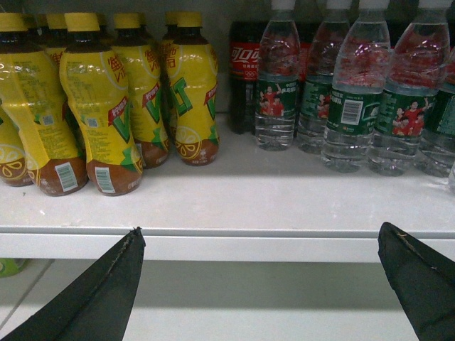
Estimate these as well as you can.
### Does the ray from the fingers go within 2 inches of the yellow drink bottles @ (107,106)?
No.

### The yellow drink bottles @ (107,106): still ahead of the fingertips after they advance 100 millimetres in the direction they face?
Yes.

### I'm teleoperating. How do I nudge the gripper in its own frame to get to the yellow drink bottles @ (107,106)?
5.6 inches left; 0.8 inches down; 8.9 inches forward.

